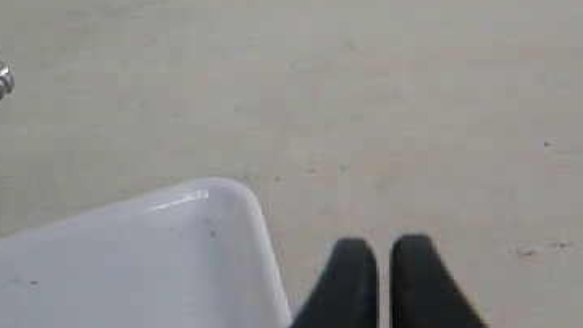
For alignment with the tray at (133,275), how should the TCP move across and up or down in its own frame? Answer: Left 11.4 cm; down 13.6 cm.
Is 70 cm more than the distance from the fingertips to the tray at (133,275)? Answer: Yes.
